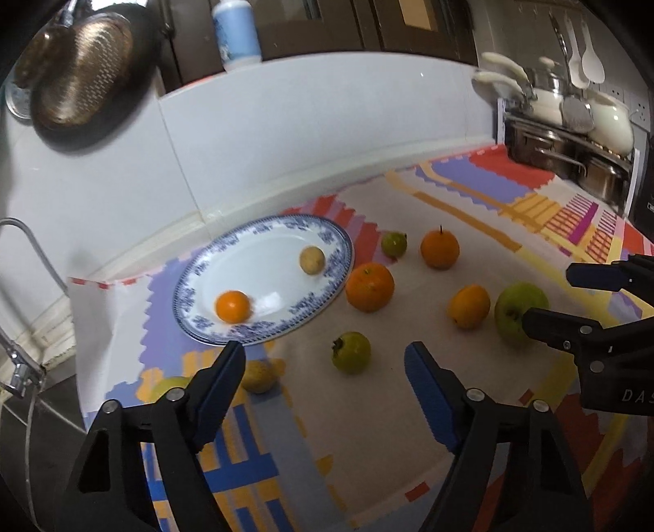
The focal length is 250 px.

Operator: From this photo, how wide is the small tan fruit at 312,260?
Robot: 2.6 cm.
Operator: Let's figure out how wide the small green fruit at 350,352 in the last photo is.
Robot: 2.6 cm.
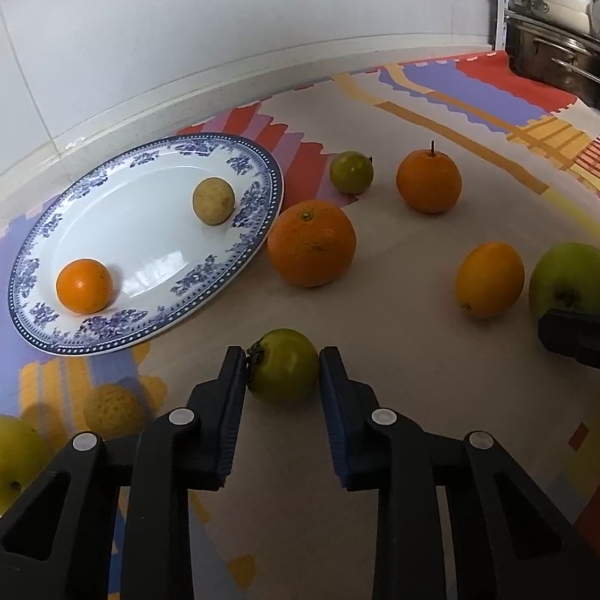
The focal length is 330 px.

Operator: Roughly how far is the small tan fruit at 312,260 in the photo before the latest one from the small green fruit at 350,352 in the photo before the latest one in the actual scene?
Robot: 11.4 cm.
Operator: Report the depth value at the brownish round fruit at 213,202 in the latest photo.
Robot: 18.2 cm.
